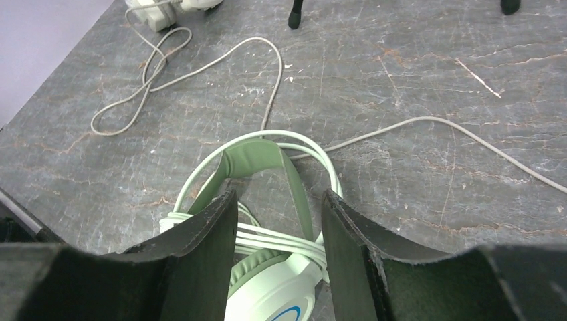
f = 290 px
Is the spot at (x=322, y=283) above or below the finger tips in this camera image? Below
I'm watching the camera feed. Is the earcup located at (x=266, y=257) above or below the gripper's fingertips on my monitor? Below
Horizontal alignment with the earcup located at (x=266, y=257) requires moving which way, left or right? Left
